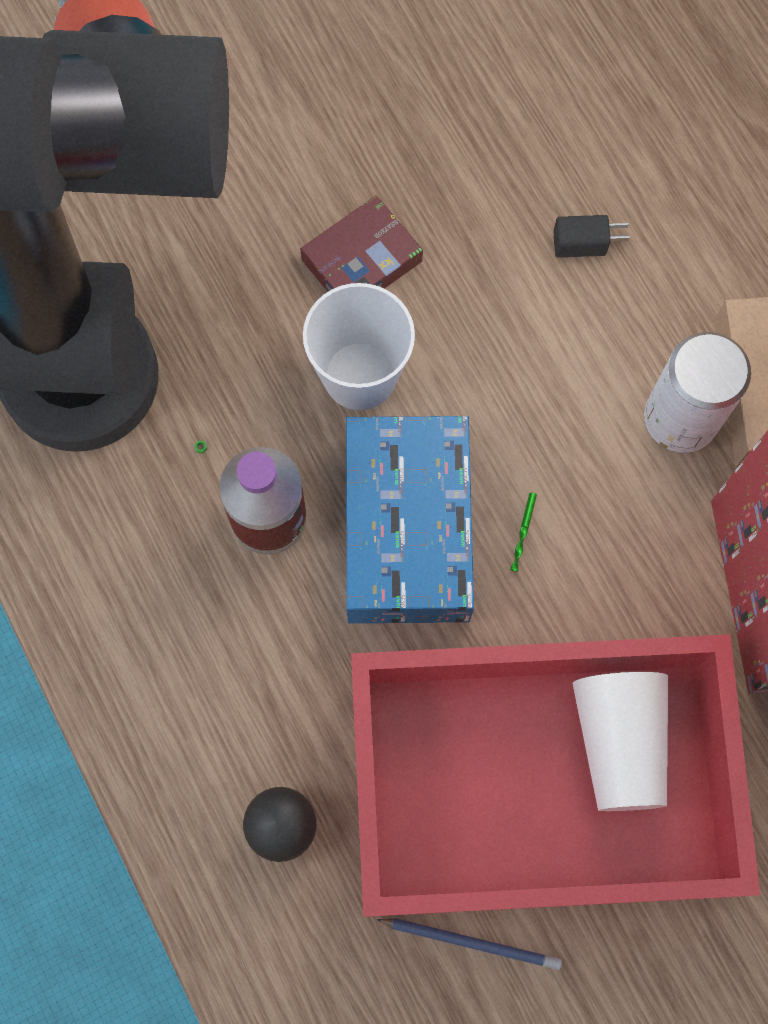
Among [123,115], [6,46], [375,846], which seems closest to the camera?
[6,46]

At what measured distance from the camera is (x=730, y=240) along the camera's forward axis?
1350mm

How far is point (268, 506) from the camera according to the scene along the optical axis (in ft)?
3.823

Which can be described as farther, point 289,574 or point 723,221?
point 723,221

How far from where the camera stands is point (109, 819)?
1.210 meters

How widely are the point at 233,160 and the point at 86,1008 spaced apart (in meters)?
1.229

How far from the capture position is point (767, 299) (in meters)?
1.284

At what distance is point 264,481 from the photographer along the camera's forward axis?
1141 mm

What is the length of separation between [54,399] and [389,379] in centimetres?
28.4

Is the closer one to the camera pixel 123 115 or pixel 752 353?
pixel 123 115

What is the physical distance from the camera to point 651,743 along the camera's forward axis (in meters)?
1.160

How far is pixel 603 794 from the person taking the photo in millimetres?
1163

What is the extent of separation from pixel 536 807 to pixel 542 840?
0.027 m

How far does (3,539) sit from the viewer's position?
50.09 inches

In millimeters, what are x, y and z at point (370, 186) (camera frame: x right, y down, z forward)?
(-12, -298, 1362)

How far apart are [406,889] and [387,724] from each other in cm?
13.3

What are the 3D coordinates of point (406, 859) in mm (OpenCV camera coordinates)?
(18, 280, 1200)
